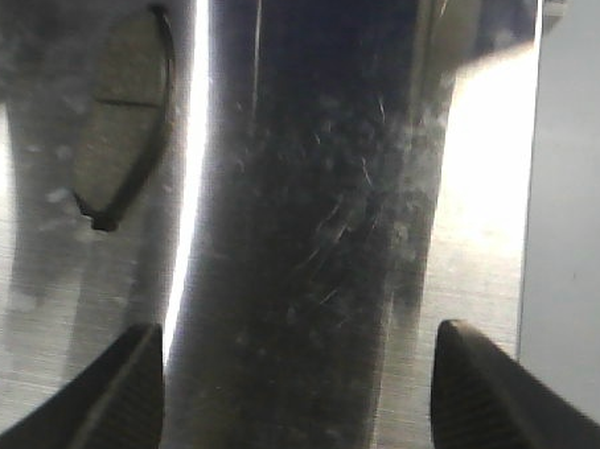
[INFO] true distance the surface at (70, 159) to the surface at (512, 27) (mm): 223
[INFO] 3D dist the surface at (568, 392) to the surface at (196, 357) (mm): 625
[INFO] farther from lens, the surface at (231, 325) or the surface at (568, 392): surface at (568, 392)
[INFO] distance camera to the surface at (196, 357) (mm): 296
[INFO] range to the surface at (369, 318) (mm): 290
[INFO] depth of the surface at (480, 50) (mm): 311
